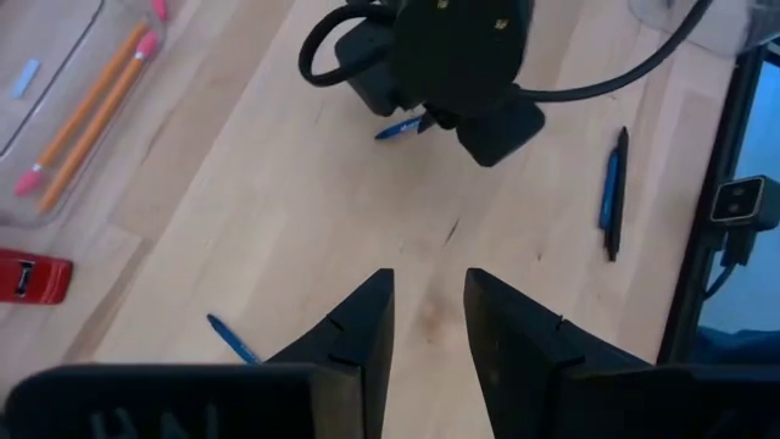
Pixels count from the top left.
Q: Pulling the black pen at (616, 224) toward the side edge of the photo it's closest to: right or left?
a) left
b) right
A: b
Q: Going to the dark blue pen at (228, 335) and then back again, does the gripper move rightward first, in the camera's view?
a) no
b) yes
A: a
Q: Compared with the right side of the image, does the left side show less or more of the dark blue pen at (228, 335)?
a) more
b) less
A: a
